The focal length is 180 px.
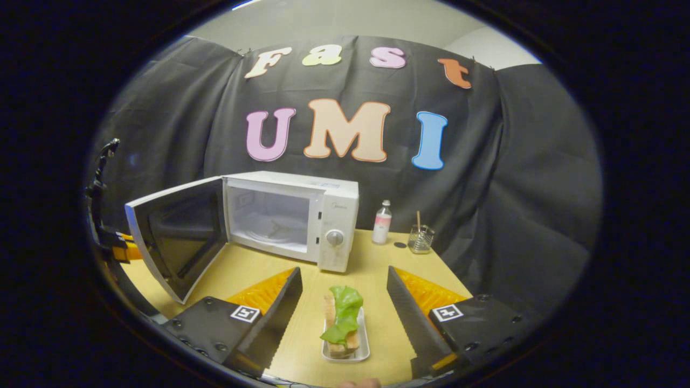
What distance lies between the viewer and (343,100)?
0.658 m

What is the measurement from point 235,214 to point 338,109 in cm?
63.3

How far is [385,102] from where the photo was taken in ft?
2.121

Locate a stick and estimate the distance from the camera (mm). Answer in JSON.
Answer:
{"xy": [418, 220], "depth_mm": 683}

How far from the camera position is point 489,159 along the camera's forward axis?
0.626 metres

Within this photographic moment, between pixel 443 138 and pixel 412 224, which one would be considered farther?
pixel 412 224

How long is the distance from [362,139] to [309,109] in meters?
0.292

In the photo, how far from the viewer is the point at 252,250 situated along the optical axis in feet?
1.581

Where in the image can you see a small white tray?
(362, 350)

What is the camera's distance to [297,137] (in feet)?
2.332

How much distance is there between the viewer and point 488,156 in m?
0.627

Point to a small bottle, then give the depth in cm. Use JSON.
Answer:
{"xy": [381, 222], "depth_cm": 65.5}

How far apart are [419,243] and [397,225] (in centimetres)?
18.7

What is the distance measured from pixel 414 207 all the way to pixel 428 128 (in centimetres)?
42.6

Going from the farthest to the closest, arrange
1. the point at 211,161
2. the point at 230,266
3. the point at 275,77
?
the point at 211,161, the point at 275,77, the point at 230,266

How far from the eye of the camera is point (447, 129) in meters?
0.645

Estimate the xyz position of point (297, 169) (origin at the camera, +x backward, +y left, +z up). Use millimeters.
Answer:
(-750, 218, 146)

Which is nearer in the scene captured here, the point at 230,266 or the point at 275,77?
the point at 230,266

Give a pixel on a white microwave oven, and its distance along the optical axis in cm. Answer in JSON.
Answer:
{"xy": [337, 207], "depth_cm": 40.3}

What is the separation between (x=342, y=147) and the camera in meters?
0.712

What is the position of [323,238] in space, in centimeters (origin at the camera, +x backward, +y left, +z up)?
(-42.3, 5.5, -11.8)
